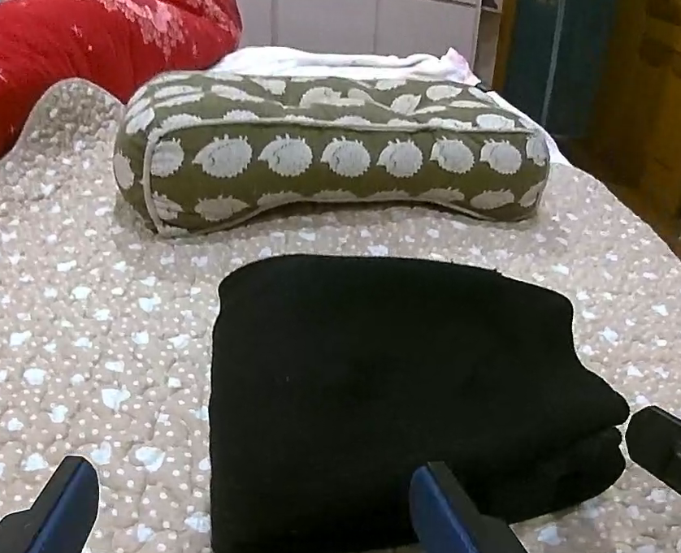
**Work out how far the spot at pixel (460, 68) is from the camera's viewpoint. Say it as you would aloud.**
one hundred twenty-six centimetres

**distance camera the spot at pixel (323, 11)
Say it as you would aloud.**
one hundred ninety centimetres

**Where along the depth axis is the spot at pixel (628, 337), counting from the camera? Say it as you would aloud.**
thirty-five centimetres

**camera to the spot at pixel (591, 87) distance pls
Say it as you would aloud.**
two hundred ninety-six centimetres

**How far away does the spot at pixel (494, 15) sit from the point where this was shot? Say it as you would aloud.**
two hundred forty-three centimetres

